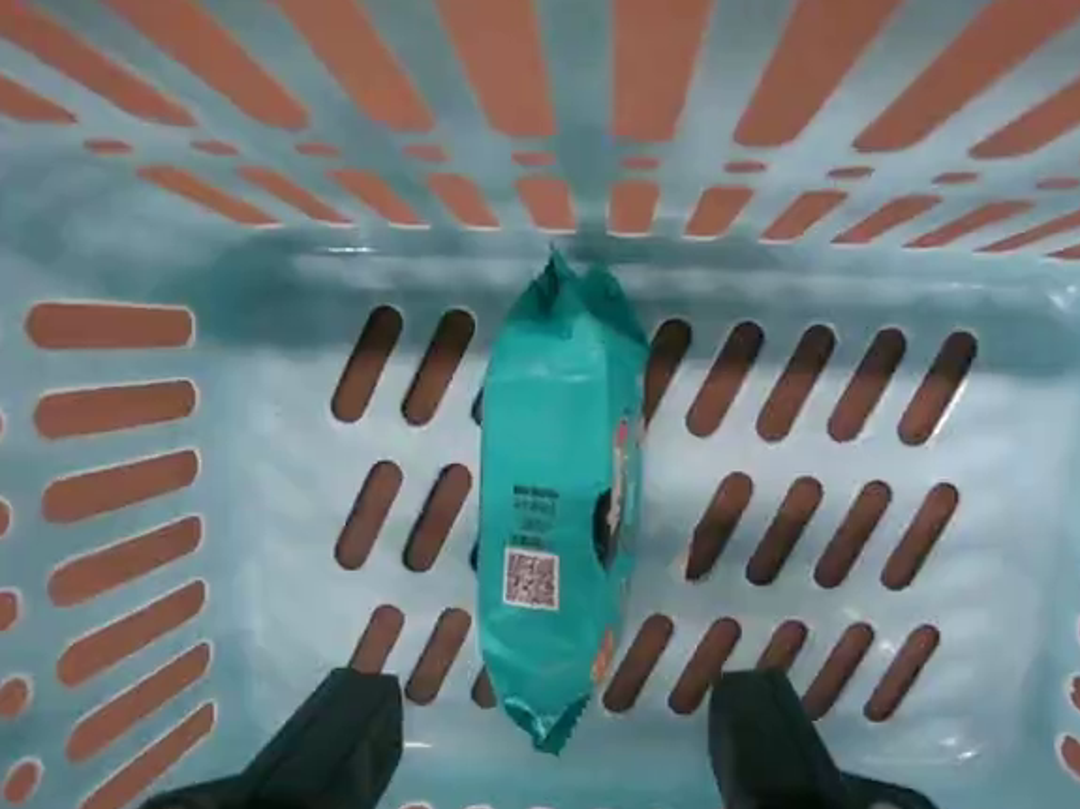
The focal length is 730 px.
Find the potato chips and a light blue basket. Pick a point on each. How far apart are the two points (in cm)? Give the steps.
Potato chips: at (555, 507), depth ≈ 18.0 cm
Light blue basket: at (1054, 488), depth ≈ 22.2 cm
Difference in the image plane ≈ 15.0 cm
Depth difference = 22.2 − 18.0 = 4.2 cm
Straight-line distance = √(difference in the image plane² + depth difference²) = √(15.0² + 4.2²) = 15.6 cm
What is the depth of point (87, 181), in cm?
13.9
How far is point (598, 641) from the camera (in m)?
0.184
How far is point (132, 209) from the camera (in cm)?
15.7
